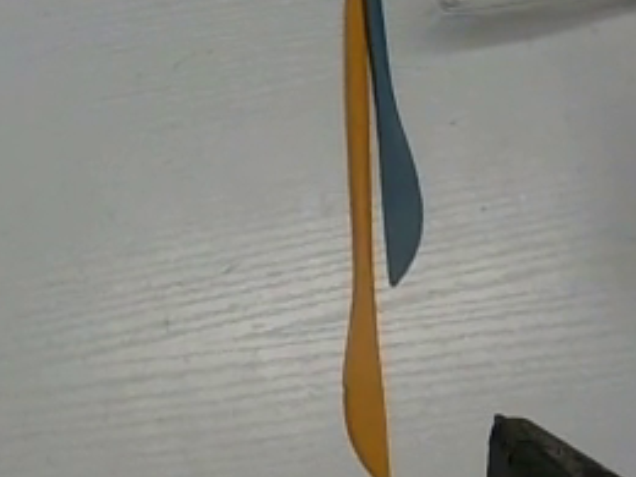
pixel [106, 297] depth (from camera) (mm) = 341
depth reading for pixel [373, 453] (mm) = 325
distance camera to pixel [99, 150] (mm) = 358
